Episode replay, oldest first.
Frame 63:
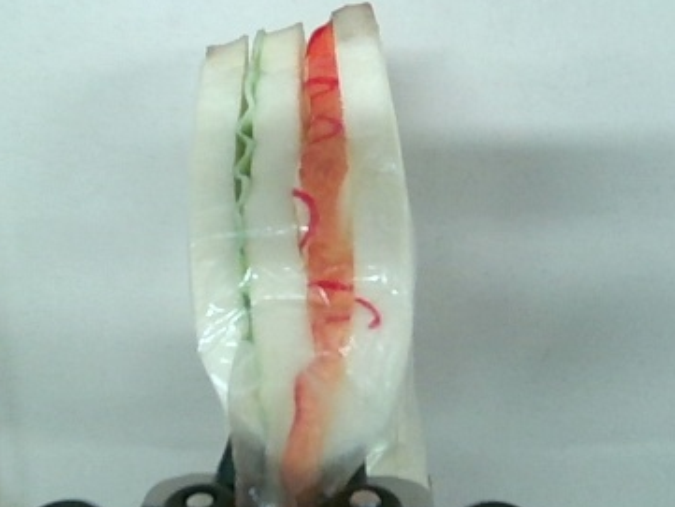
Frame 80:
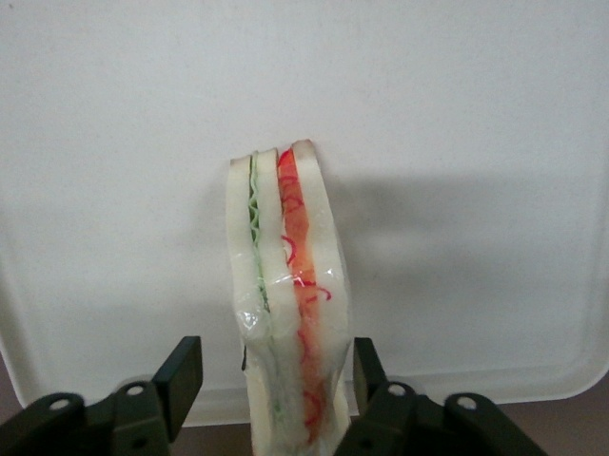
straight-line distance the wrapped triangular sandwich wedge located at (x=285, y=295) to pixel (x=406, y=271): 0.10 metres
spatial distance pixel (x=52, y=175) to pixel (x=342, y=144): 0.16 metres
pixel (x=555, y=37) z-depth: 0.19 metres
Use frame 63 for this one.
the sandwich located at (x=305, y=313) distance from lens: 0.14 metres
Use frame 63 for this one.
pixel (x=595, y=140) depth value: 0.26 metres
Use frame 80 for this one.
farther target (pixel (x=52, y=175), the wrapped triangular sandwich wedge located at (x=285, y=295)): pixel (x=52, y=175)
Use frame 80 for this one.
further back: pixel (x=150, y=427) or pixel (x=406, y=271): pixel (x=406, y=271)
